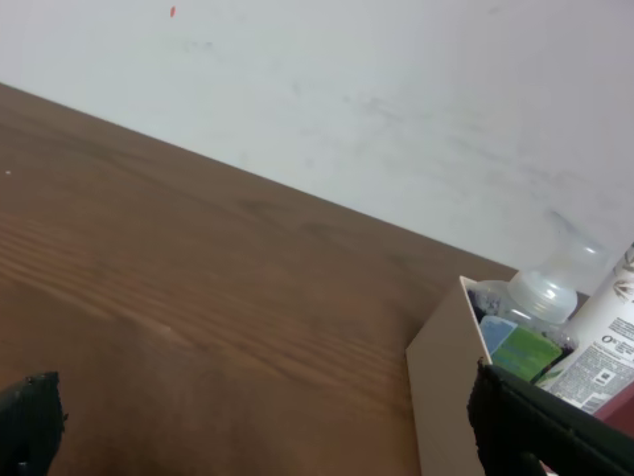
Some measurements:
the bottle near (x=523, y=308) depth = 29.8 cm
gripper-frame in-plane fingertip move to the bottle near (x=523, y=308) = 18.6 cm to the right and 10.3 cm down
